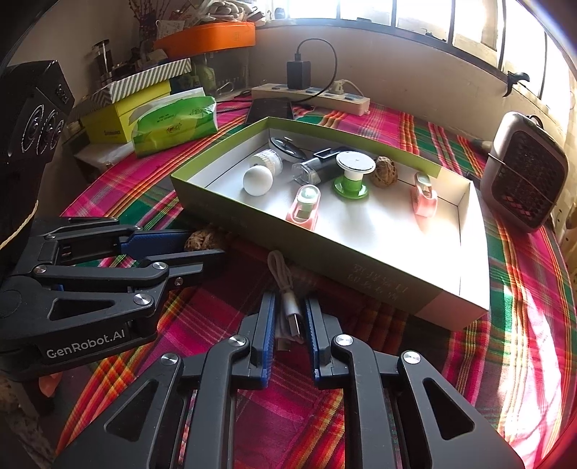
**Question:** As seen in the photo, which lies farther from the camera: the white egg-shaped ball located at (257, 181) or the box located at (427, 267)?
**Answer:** the white egg-shaped ball

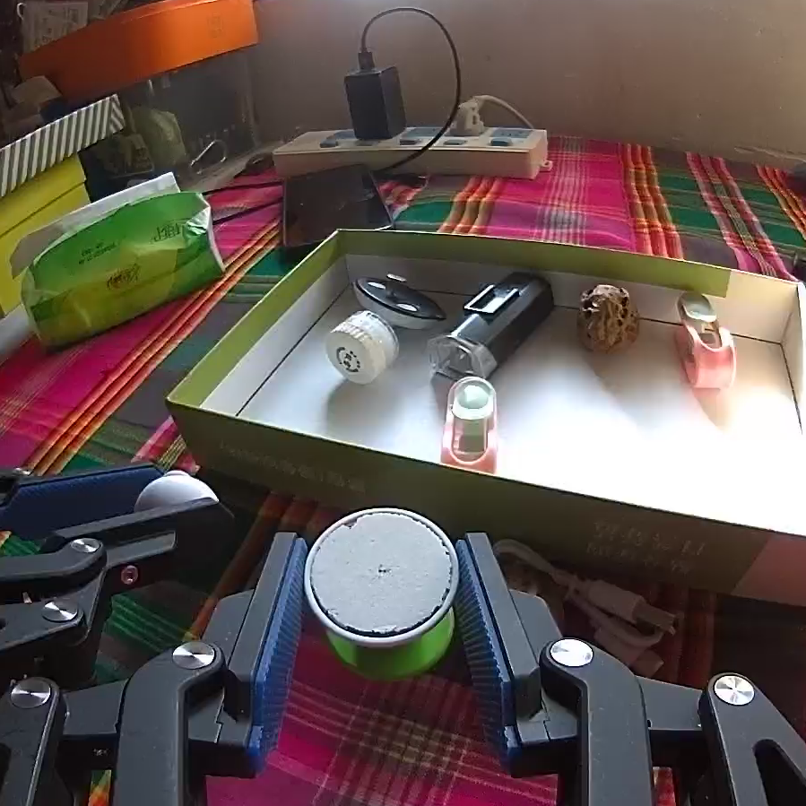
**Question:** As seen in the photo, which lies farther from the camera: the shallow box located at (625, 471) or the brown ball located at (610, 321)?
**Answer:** the brown ball

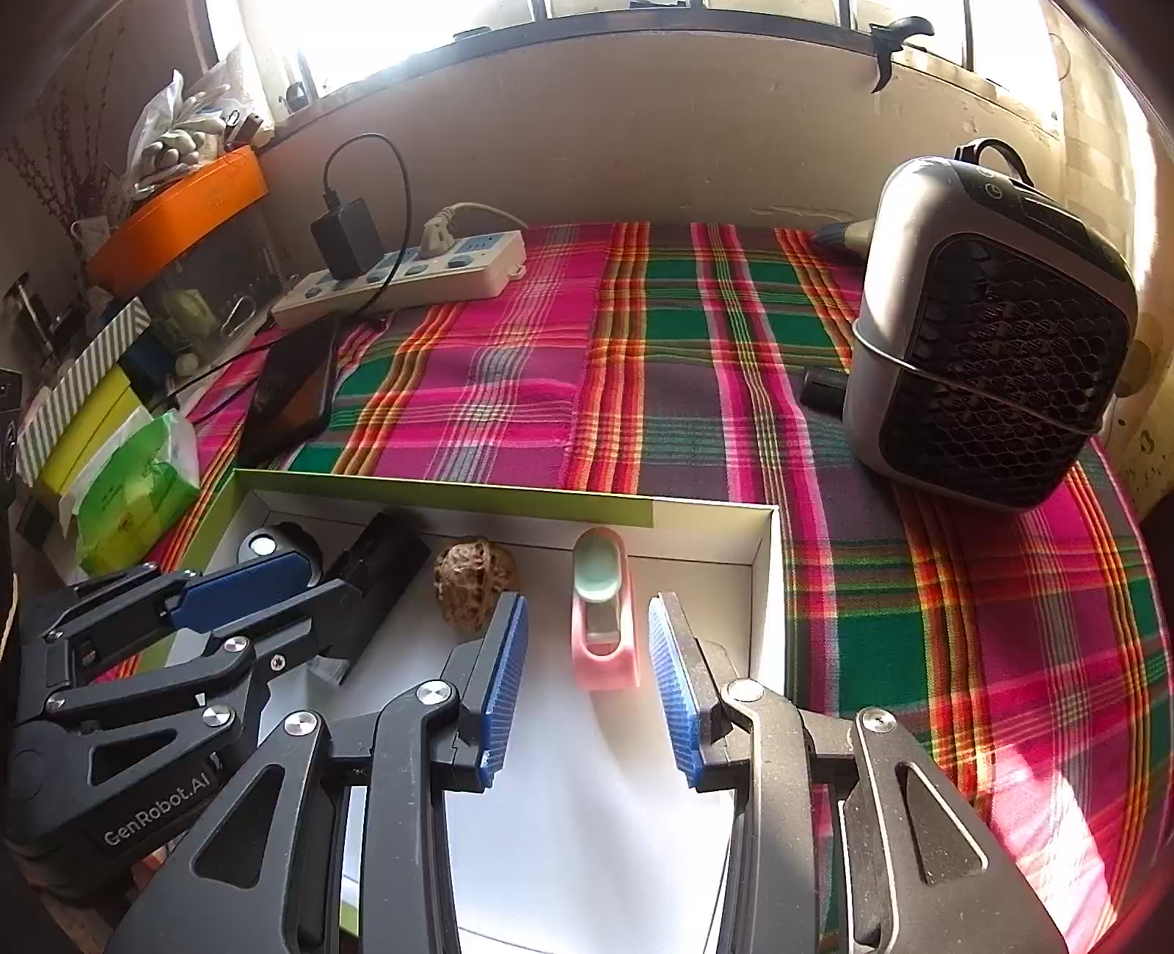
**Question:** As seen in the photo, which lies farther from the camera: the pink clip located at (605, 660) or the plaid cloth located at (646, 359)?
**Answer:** the plaid cloth

